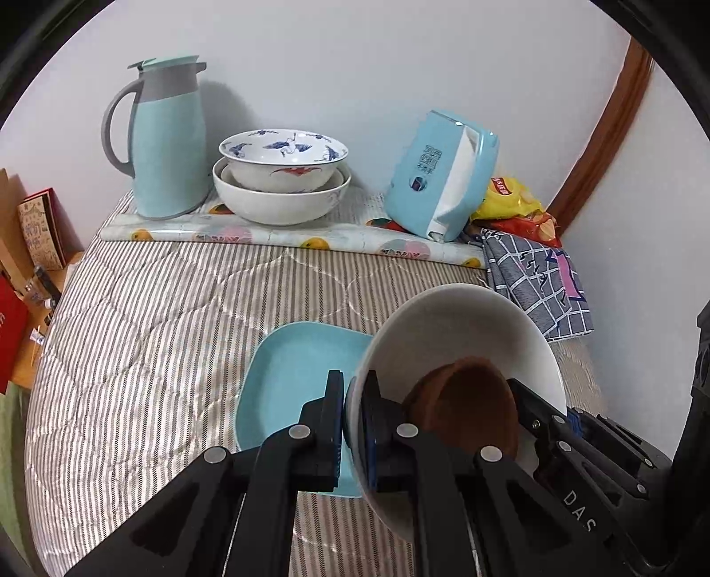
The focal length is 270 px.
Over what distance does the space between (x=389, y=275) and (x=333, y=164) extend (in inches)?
6.42

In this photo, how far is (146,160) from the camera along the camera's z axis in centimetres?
24.2

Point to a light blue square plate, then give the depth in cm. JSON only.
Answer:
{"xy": [292, 377], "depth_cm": 23.5}

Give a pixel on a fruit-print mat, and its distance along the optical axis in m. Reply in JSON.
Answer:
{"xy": [288, 240], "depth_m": 0.334}

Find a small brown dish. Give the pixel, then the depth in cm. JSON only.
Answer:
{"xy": [471, 400], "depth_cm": 12.7}

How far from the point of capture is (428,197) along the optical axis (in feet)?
1.198

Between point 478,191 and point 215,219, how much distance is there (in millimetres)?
347

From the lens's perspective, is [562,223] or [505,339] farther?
[562,223]

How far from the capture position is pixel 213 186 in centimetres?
39.0

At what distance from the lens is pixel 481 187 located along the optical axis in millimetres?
288

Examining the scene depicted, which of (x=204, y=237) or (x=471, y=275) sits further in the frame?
(x=471, y=275)

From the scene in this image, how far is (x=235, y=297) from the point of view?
0.935ft

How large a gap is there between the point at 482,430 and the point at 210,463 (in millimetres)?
125

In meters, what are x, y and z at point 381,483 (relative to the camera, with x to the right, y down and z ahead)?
(0.009, 0.050, 0.066)

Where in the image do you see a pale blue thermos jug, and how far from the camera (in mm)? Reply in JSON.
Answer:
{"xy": [166, 138], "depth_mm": 236}

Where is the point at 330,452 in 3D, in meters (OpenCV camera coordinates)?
(-0.006, 0.042, 0.072)

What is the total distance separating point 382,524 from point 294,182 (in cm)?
36.8

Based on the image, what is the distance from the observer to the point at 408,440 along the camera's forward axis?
0.243ft

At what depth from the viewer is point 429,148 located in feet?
1.081

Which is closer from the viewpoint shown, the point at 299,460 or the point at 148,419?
the point at 299,460

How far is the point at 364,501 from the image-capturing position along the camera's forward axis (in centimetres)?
19.4
